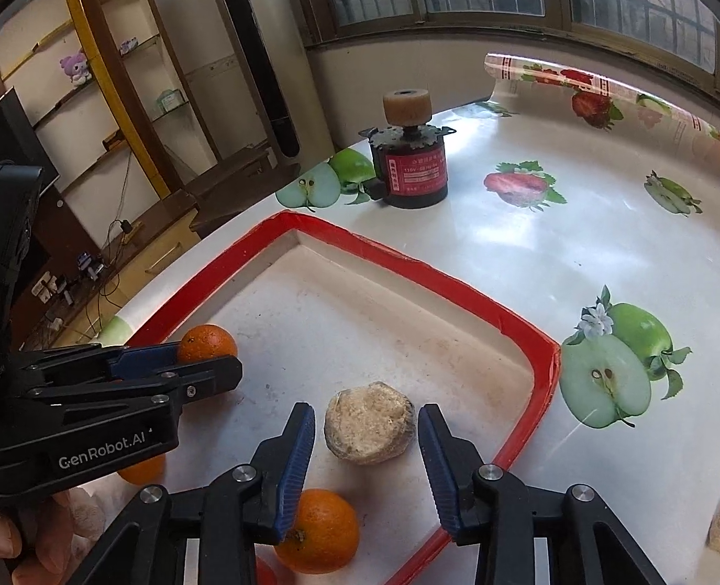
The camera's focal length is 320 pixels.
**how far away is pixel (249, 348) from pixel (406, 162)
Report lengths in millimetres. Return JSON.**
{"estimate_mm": 166}

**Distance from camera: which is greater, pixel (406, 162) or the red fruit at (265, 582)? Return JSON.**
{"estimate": "pixel (406, 162)"}

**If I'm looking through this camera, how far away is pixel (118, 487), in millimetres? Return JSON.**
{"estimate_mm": 132}

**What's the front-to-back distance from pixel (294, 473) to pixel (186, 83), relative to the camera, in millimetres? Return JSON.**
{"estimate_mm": 1210}

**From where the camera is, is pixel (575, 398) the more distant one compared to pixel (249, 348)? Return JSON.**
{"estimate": false}

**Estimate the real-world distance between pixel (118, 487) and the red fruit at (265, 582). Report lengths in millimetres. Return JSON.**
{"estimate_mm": 129}

